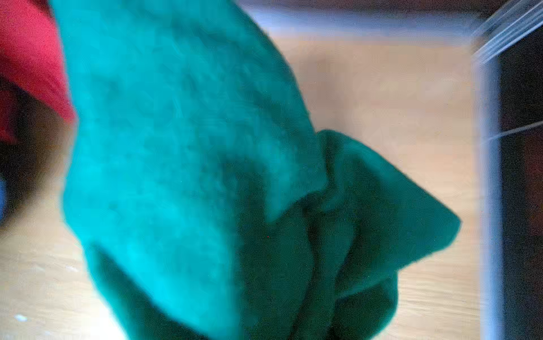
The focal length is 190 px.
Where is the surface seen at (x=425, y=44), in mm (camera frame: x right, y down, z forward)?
(214, -160, 267)

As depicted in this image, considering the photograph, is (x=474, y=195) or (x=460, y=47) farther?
(x=460, y=47)

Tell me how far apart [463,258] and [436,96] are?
0.19 meters

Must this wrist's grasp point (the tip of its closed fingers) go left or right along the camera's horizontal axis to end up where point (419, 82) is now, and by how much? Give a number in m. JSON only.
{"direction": "right", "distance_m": 0.201}

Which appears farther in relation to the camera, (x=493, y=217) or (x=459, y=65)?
(x=459, y=65)

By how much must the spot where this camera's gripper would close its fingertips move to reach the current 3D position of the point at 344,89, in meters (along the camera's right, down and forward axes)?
(0.100, -0.149, 0.168)

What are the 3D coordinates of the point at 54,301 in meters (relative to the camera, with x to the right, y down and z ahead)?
(-0.280, 0.161, 0.243)

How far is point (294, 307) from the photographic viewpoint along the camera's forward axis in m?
0.07

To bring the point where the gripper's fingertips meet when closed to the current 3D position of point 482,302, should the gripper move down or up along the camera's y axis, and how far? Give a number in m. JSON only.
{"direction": "down", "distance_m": 0.095}

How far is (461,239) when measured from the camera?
0.23 m

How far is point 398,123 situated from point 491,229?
0.522 feet

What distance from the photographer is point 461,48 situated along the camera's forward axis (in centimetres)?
26.4

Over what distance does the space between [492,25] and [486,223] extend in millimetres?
224

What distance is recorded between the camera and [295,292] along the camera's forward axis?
7.4 cm

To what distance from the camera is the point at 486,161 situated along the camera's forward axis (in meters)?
0.24

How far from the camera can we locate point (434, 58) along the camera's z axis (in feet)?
0.86

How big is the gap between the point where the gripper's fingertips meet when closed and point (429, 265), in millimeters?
236

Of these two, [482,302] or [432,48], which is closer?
[482,302]

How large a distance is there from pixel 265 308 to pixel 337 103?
247mm

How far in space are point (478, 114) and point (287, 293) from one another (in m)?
0.34

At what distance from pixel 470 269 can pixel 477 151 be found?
137mm

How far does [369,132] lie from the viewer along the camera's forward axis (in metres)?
0.25

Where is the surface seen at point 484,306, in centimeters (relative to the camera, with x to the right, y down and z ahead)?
(24.2, 15.0, 21.6)

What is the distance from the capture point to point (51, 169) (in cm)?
26.8

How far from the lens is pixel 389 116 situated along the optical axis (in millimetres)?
255
